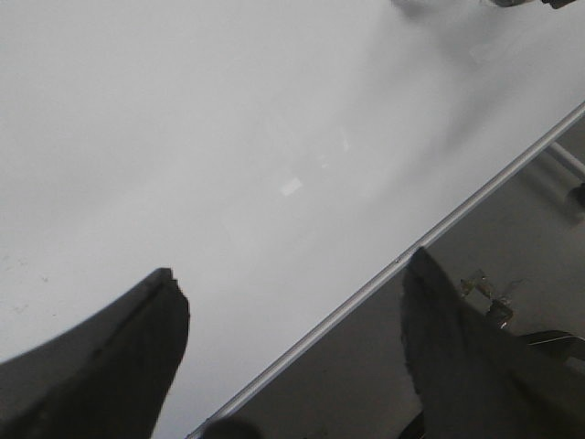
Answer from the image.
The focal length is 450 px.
### Estimate the camera's range to the spot at (40,15). No need to be exact.
About 241mm

### In the actual world, the spot at (36,148) is how far from the spot at (156,276)? No need to be exact.
About 204mm

### Can you see whether the spot at (68,79) or the spot at (156,276) is farther from the camera?
The spot at (68,79)

### Check which of the spot at (194,305) and the spot at (36,148) is farther from the camera.
The spot at (194,305)

